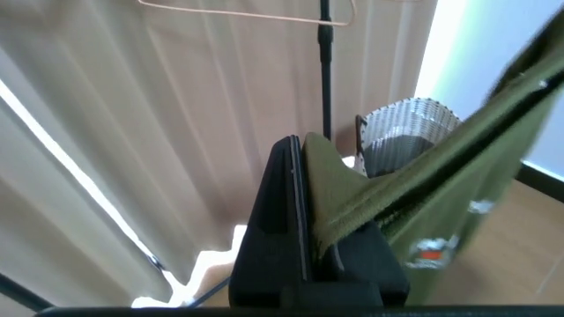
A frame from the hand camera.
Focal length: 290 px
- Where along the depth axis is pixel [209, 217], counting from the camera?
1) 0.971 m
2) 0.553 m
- 1) 0.971 m
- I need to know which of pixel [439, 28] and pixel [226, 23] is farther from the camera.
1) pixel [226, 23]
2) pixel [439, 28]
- 2) pixel [439, 28]
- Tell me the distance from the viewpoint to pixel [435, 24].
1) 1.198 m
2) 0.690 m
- 1) 1.198 m
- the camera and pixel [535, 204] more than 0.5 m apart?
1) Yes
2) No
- 1) Yes
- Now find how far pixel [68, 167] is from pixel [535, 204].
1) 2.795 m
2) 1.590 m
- 2) 1.590 m
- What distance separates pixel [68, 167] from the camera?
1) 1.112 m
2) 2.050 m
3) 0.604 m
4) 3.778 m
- 3) 0.604 m
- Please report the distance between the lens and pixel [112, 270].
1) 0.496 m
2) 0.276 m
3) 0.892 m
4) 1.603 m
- 3) 0.892 m
